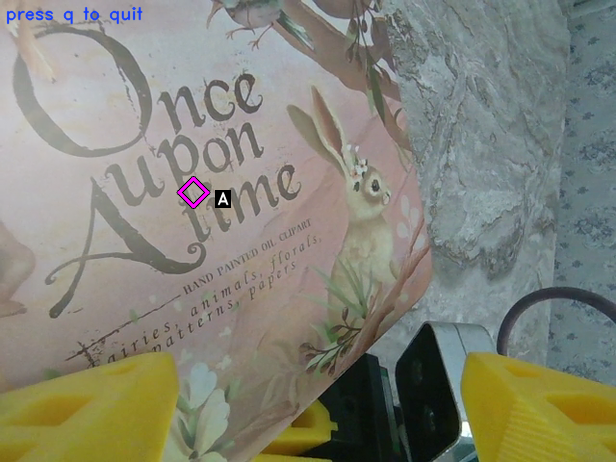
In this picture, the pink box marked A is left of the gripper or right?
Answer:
Left.
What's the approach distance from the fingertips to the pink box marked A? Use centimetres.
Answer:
~2.2 cm.
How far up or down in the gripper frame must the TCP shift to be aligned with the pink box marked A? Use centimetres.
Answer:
Up 3.9 cm.
